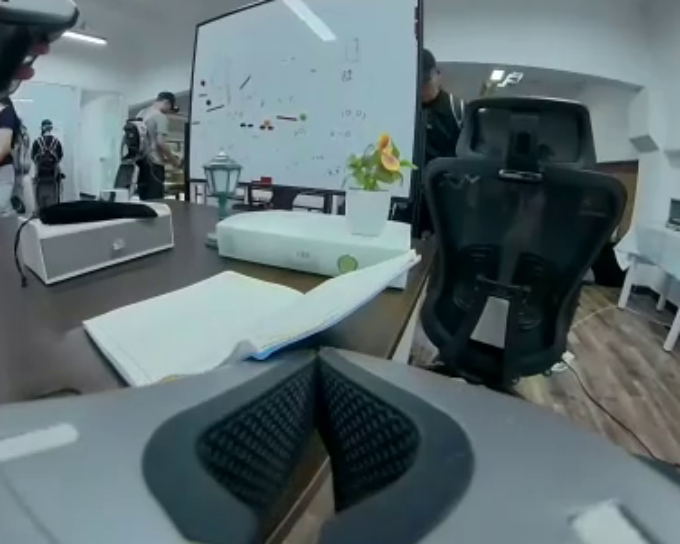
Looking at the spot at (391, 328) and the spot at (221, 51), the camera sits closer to the spot at (391, 328).
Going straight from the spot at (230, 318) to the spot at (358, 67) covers 99.6 centimeters.
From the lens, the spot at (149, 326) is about 23.9 centimeters away.
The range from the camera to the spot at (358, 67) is 83.8 centimeters.
